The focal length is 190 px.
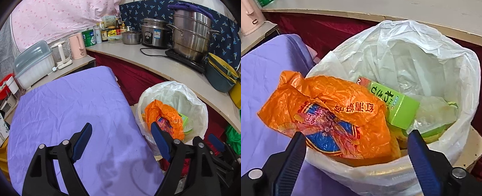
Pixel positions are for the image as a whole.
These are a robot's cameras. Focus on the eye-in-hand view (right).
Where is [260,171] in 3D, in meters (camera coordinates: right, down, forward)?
(-0.043, 0.033, 0.073)

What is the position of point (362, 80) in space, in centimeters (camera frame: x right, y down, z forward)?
(0.2, -2.9, 31.9)

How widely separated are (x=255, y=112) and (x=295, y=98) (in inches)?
6.94

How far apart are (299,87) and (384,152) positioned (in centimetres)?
11.8

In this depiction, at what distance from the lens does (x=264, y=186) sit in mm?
68

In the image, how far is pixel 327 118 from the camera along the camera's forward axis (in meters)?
0.221

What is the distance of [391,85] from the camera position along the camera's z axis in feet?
1.247

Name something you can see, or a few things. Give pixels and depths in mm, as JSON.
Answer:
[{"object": "pale counter", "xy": [418, 1], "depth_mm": 351}, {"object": "orange bag", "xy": [337, 117], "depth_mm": 219}, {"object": "green carton", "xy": [396, 103], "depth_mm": 232}]

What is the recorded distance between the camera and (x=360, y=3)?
1.399ft

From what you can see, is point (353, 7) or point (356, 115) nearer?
point (356, 115)

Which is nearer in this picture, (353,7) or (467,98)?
(467,98)

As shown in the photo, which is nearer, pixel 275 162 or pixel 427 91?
pixel 275 162

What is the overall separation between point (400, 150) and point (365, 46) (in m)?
0.188

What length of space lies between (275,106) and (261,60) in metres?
0.347

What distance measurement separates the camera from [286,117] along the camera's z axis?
8.15 inches

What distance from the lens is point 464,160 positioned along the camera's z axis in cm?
38.3

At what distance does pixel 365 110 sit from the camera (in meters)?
0.213

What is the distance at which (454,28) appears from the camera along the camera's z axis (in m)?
0.260
